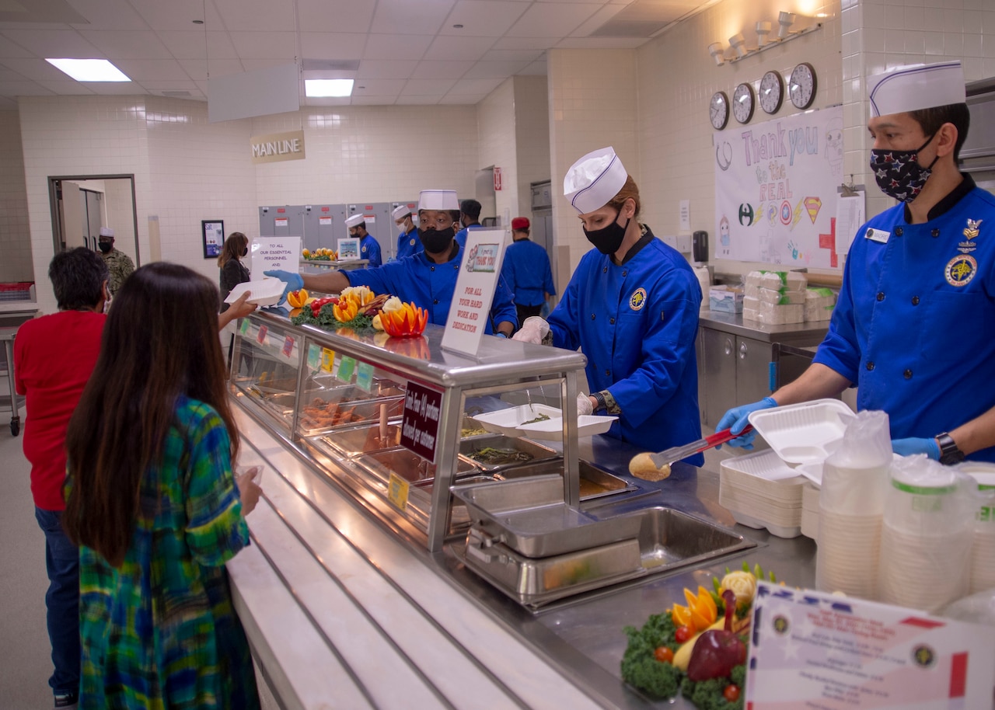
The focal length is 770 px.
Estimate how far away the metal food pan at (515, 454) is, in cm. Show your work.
Endpoints: (459, 452), (557, 452)
Real size: about 28.7 cm
Size in pixels = 557 - 459 = 98 px
Depth = focal length * real size / size in pixels = 770 * 28.7 / 98 = 225.5 cm
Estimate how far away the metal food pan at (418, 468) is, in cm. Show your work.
Endpoints: (355, 458), (475, 475)
Real size: about 37.3 cm
Size in pixels = sqrt((475 - 355)^2 + (475 - 458)^2) = 121 px
Depth = focal length * real size / size in pixels = 770 * 37.3 / 121 = 237.4 cm
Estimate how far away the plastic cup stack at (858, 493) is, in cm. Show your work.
Endpoints: (864, 410), (843, 592)
Real size: about 27.5 cm
Size in pixels = sqrt((864 - 843)^2 + (592 - 410)^2) = 183 px
Depth = focal length * real size / size in pixels = 770 * 27.5 / 183 = 115.7 cm
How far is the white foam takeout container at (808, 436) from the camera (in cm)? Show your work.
Endpoints: (757, 431), (855, 414)
Real size: about 22.6 cm
Size in pixels = sqrt((855 - 757)^2 + (431 - 414)^2) = 99 px
Depth = focal length * real size / size in pixels = 770 * 22.6 / 99 = 175.8 cm
